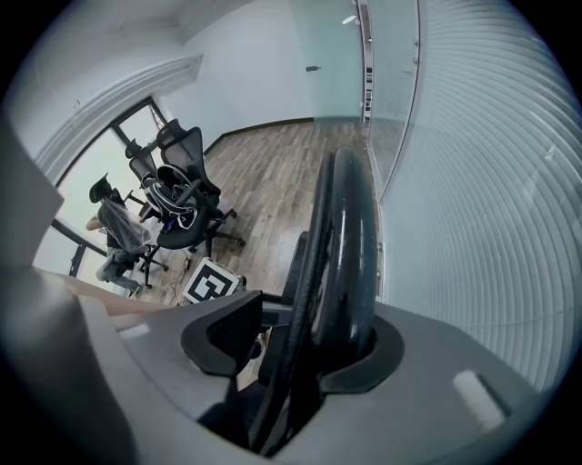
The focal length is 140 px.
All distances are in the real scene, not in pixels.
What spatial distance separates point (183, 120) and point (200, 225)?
2651 mm

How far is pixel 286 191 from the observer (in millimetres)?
1423

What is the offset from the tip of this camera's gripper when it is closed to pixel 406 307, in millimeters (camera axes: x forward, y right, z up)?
(357, 536, -316)

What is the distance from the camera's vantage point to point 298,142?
1.902m

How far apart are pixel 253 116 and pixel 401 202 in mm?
2964

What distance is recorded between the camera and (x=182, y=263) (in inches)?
46.22

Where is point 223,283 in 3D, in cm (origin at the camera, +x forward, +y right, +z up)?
(20.0, -11.0, -9.2)

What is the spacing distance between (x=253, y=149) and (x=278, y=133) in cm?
60.0

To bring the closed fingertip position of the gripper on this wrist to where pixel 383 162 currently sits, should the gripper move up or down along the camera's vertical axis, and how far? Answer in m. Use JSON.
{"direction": "up", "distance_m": 0.635}

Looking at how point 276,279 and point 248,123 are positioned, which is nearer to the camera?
point 276,279

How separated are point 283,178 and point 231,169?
0.944 meters

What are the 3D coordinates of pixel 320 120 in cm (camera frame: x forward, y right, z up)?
(209.8, 53.4, 194.2)

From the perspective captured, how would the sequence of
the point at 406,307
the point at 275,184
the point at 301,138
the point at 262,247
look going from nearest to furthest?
the point at 406,307, the point at 262,247, the point at 275,184, the point at 301,138

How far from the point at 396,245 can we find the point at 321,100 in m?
2.467

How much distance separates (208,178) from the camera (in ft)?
6.322

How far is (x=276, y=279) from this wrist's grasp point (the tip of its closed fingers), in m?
0.962

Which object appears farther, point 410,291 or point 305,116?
point 305,116

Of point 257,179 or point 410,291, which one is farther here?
point 257,179

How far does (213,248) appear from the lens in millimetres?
1244

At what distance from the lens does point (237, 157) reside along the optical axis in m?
2.054

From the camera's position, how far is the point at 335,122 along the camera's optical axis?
206.2 cm

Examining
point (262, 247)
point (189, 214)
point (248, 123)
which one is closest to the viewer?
point (189, 214)

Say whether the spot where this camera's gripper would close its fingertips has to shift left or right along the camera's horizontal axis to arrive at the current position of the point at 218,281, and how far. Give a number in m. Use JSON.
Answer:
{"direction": "left", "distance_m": 0.111}

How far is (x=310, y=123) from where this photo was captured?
7.232ft

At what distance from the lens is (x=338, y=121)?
204.5cm

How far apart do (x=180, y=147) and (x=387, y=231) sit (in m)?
1.706

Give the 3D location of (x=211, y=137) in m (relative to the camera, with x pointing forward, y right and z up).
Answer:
(2.491, -1.779, 1.999)
